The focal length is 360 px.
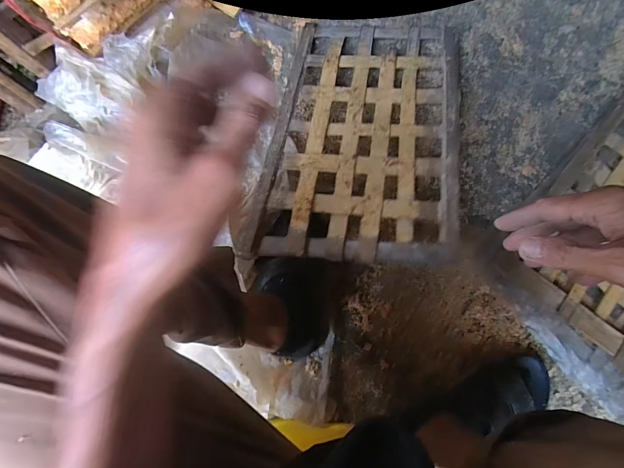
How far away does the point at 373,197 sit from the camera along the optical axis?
567 millimetres

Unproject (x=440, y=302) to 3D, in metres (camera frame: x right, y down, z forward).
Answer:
(0.237, 0.124, 0.637)

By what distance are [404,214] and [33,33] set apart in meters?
0.670

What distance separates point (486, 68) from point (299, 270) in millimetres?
570

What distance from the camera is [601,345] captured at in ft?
1.884

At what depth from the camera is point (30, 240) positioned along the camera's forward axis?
25.1 cm

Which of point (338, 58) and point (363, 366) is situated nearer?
point (363, 366)

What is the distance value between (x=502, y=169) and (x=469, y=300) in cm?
26.4

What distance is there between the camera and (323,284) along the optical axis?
63.0cm

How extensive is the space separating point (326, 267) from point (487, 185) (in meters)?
0.349

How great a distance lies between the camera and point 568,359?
23.05 inches

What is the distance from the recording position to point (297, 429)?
1.862ft

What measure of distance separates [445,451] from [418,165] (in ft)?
1.403

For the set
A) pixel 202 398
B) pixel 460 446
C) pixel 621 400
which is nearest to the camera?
pixel 202 398

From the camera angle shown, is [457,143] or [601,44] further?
[601,44]

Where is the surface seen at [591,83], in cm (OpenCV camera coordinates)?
(58.4, -31.4, 70.6)

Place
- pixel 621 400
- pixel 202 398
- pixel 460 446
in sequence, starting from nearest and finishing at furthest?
pixel 202 398, pixel 460 446, pixel 621 400

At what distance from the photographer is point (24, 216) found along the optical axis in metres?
0.258

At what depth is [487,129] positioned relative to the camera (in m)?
0.687

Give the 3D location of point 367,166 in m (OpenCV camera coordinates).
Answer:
(0.098, -0.116, 0.607)

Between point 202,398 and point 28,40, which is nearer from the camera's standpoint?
point 202,398

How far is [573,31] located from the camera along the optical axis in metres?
0.725

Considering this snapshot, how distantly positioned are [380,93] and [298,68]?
0.556ft
